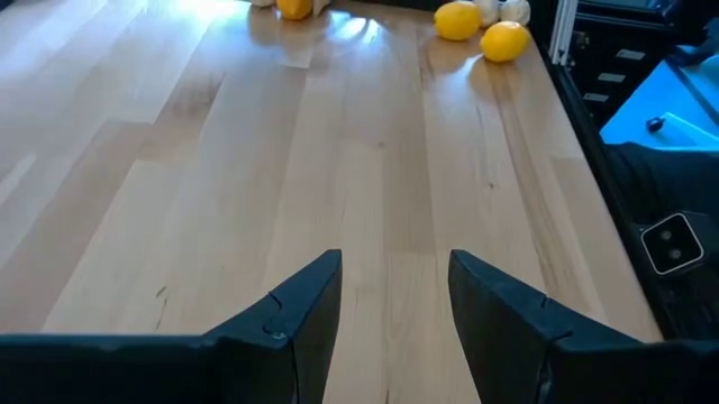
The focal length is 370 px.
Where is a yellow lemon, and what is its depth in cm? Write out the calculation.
Location: (457, 20)
Opposite edges: (435, 20), (480, 20)
Apparent size = 480 - 435 = 45 px
Actual size ≈ 6.2 cm
Depth = focal length × actual size / apparent size = 370 × 6.2 / 45 = 51.0 cm
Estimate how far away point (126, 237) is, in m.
0.29
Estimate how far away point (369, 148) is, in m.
0.38
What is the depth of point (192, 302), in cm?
26.9
